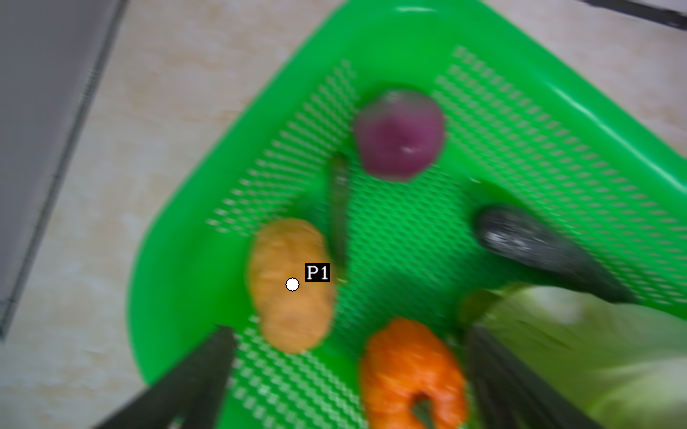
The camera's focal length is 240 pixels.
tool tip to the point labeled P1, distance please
approximately 7.1 cm

